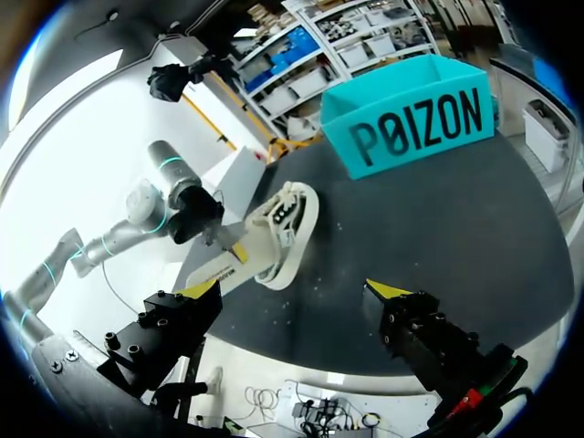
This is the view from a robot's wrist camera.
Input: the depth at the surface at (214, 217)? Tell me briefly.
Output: About 13.5 inches.
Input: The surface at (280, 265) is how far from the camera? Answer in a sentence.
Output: It's roughly 14.1 inches from the lens.
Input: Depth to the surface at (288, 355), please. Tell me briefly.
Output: Looks like 10.4 inches.
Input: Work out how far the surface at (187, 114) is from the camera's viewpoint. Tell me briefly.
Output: Depth: 66.6 inches.
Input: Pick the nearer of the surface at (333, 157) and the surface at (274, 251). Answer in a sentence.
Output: Pretty sure it's the surface at (274, 251).
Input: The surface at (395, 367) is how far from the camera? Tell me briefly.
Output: Roughly 6.5 inches.
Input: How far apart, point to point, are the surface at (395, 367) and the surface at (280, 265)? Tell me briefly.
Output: Best guess: 10.6 inches.
